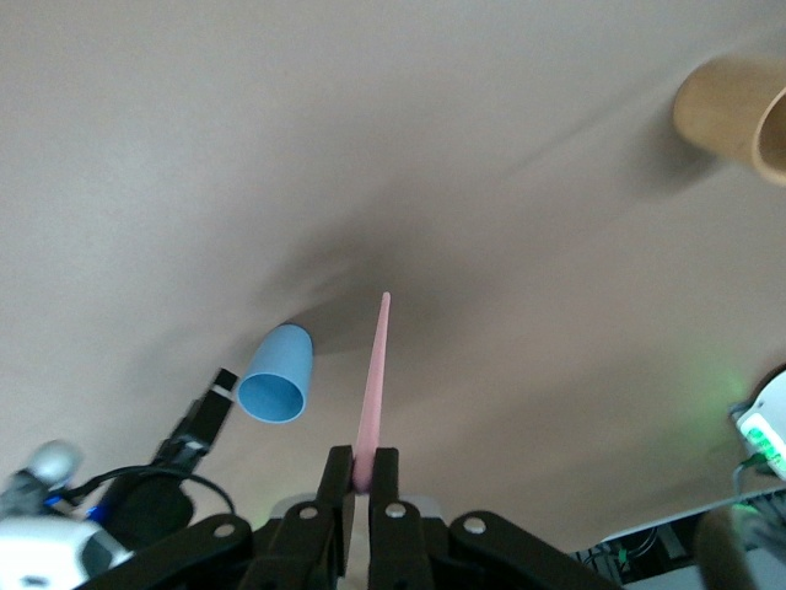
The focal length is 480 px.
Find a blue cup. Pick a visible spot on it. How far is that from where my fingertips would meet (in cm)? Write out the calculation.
Where the fingertips would meet: pixel (364, 470), depth ≈ 16.4 cm
Blue cup: pixel (268, 392), depth ≈ 55.7 cm
Ahead = object depth - fingertip depth = 55.7 - 16.4 = 39.3 cm
Right of the fingertips ≈ -13.9 cm
Down from the fingertips ≈ 5.3 cm
Straight-line distance = √(ahead² + right² + down²) = √(39.3² + (-13.9)² + 5.3²) = 42.0 cm
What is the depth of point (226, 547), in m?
0.103
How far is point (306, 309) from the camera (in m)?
0.584
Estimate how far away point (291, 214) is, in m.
0.521
